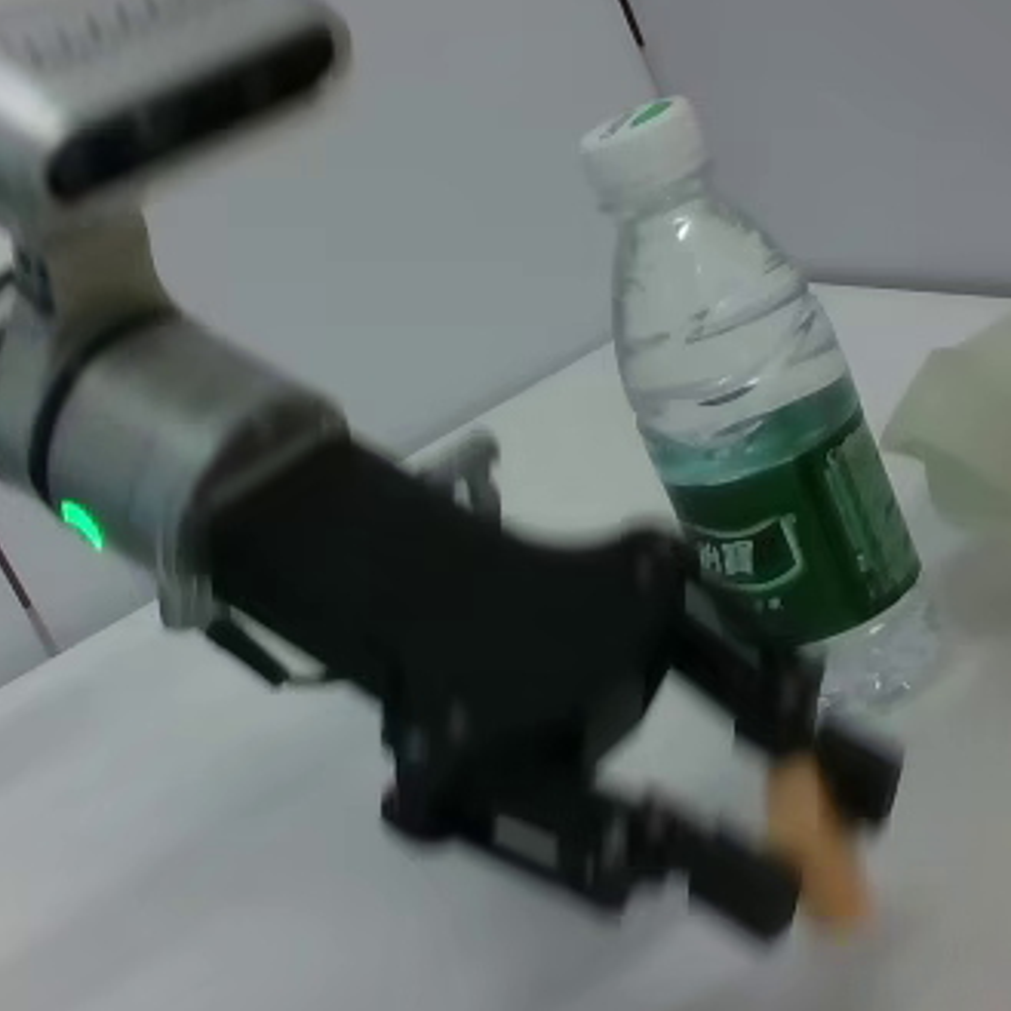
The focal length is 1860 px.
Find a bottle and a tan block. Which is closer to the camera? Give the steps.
Bottle: pixel (754, 416), depth ≈ 49.4 cm
Tan block: pixel (815, 831), depth ≈ 39.0 cm
Comparison: 39.0 < 49.4
Answer: tan block
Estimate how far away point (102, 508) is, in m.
0.418
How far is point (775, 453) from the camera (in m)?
0.496
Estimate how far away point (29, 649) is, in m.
0.901
